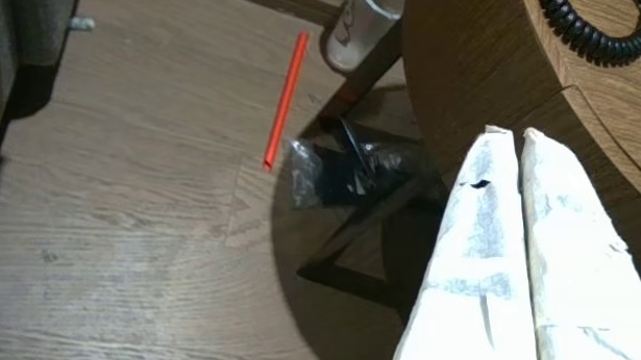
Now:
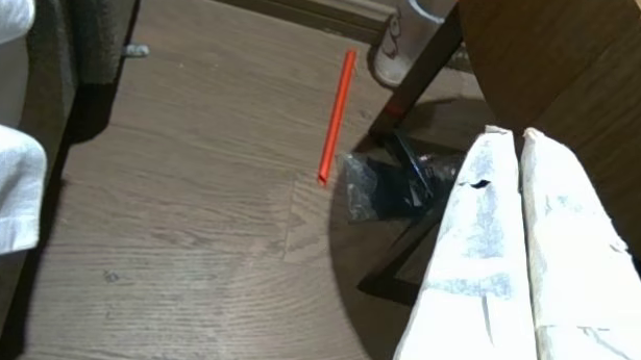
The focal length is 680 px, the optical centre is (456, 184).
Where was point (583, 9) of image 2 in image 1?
[512, 72]
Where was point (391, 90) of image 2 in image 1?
[343, 75]
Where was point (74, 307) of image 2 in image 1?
[11, 286]
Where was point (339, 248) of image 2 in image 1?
[281, 233]
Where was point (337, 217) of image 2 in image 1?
[280, 203]
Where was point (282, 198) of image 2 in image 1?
[227, 181]
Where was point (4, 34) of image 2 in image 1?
out of view
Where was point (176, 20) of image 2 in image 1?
out of view
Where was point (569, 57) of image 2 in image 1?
[498, 112]
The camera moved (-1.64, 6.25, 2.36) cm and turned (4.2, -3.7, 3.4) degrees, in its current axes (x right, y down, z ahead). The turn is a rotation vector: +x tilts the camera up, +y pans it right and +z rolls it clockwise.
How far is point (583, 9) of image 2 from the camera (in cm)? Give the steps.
Match in image 1: (512, 72)
Lens distortion: small
With the camera's turn undone = (512, 72) rotated by (-4.2, 3.7, -3.4) degrees = (550, 118)
Parallax in y = 118 - 9 = 109 px
Pixels from centre = 118 - 184 = -66 px
Depth = (focal length × move down - pixels from centre × move ahead) / parallax = (680 × 6.25 - (-66) × 2.36) / 109 = (4250 - (-155.76)) / 109 = 4405.76 / 109 = 40.4 cm
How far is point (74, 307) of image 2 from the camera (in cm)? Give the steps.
Match in image 1: (11, 286)
Lens distortion: too large to triangulate
Depth by eye ≈ 74.9 cm
